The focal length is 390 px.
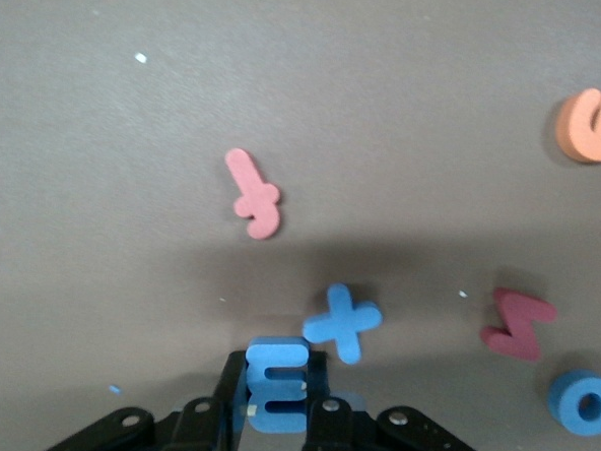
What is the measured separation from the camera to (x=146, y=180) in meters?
0.150

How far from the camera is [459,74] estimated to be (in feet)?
0.476

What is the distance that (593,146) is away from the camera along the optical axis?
0.463ft

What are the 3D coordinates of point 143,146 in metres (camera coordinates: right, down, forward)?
(-0.060, -0.030, 0.149)

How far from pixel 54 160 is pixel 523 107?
0.179 meters

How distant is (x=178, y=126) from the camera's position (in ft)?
0.486

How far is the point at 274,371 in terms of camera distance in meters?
0.149

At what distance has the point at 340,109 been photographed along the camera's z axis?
147 millimetres

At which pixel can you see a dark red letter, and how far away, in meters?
(518, 324), 0.148 meters

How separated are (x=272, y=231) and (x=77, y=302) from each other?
0.083 m

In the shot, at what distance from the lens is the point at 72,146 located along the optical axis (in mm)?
149

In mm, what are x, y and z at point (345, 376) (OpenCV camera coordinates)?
(18, 61, 158)

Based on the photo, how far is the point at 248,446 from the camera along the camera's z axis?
16.2 cm

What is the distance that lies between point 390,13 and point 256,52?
51 millimetres

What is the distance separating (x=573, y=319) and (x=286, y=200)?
0.124 meters

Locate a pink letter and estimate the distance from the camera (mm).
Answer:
(254, 192), 146 mm
